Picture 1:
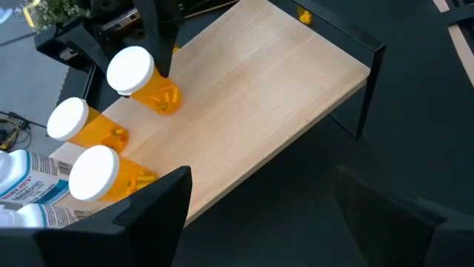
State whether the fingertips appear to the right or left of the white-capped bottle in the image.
Right

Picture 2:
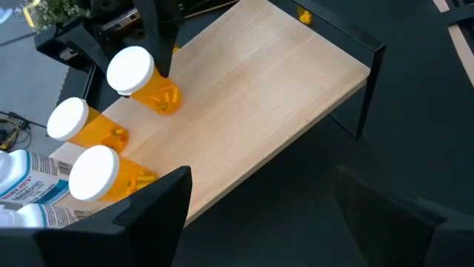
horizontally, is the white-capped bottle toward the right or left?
Left

